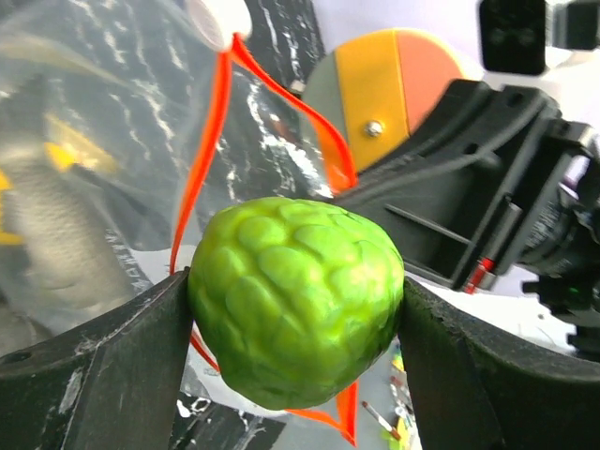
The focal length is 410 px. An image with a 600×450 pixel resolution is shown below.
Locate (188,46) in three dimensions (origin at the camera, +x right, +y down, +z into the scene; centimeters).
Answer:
(-12.0, -19.4, 43.9)

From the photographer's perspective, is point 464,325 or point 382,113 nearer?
point 464,325

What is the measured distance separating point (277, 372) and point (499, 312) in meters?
0.483

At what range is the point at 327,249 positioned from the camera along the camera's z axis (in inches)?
4.43

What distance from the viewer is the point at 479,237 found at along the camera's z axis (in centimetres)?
19.5

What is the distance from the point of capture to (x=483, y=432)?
0.073 metres

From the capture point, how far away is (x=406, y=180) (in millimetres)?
178

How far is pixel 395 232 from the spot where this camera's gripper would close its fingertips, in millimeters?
63

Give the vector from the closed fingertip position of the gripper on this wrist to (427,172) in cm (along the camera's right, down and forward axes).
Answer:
(5.9, -4.3, 3.0)

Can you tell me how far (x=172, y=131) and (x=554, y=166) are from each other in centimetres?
34.4

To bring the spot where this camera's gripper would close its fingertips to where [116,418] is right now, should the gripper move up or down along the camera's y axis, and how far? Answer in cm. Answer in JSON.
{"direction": "down", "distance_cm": 2.1}

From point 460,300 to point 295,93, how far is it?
367 mm

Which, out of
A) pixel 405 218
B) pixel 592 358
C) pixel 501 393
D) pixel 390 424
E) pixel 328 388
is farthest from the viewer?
pixel 390 424

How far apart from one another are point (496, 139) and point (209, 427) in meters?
0.411

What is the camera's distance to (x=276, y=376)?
0.110 metres

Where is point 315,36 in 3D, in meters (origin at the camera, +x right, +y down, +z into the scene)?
(0.026, -0.314, 0.675)

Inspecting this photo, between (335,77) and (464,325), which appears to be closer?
(464,325)

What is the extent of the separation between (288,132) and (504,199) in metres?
0.432

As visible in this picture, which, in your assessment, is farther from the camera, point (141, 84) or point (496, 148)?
point (141, 84)

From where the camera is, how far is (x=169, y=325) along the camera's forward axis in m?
0.116

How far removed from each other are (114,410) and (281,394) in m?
0.046

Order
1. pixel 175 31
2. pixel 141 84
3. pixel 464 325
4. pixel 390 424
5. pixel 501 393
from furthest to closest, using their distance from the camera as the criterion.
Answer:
pixel 390 424, pixel 175 31, pixel 141 84, pixel 464 325, pixel 501 393

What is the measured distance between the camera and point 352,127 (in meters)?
0.530

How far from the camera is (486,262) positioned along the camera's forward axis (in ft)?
0.645

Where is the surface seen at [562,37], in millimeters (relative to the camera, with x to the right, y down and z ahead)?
(128, -92, 197)

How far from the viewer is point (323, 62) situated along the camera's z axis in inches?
21.06

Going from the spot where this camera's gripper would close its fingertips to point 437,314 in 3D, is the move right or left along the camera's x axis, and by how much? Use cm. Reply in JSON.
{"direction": "right", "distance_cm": 3.6}
